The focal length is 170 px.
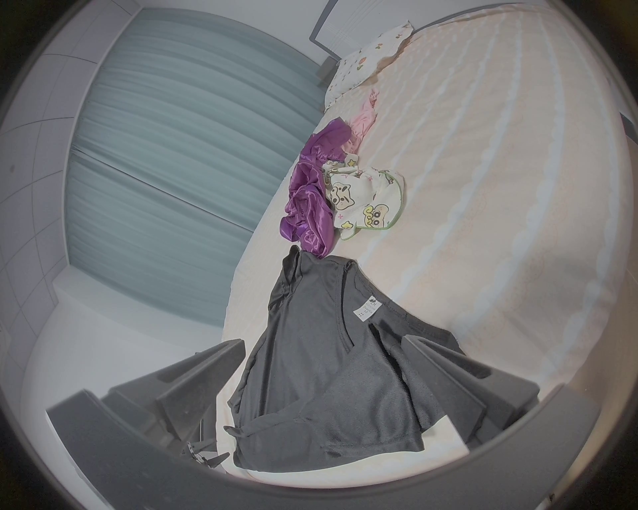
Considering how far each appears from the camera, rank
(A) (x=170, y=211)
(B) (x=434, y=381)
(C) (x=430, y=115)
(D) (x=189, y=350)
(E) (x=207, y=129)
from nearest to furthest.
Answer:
1. (B) (x=434, y=381)
2. (C) (x=430, y=115)
3. (E) (x=207, y=129)
4. (A) (x=170, y=211)
5. (D) (x=189, y=350)

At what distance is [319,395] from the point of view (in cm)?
18.6

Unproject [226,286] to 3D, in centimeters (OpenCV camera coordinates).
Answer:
(-113.0, 39.3, 193.9)

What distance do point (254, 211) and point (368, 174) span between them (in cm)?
154.1

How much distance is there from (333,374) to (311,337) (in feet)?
0.256

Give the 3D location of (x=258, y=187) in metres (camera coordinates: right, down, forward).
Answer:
(-0.563, -0.630, 1.506)

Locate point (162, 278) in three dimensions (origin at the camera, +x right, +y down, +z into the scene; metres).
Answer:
(-1.836, 0.278, 1.575)

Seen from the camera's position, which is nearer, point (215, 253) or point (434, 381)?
point (434, 381)

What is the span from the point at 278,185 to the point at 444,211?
160.3 cm

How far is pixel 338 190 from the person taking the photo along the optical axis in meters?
0.273

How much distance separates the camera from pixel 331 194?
0.279m

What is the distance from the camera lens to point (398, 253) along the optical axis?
0.659 ft

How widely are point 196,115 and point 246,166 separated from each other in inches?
25.77

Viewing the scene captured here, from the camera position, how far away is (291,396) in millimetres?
233

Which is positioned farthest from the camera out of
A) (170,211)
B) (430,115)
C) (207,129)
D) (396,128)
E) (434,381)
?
(170,211)

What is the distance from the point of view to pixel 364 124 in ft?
1.277

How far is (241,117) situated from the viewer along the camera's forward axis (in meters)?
1.151

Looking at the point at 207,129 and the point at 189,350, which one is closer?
the point at 207,129

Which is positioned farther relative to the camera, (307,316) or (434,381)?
(307,316)

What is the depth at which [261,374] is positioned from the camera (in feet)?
1.096

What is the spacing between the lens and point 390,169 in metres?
0.266

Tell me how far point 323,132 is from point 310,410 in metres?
0.544

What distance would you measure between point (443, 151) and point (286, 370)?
0.433m
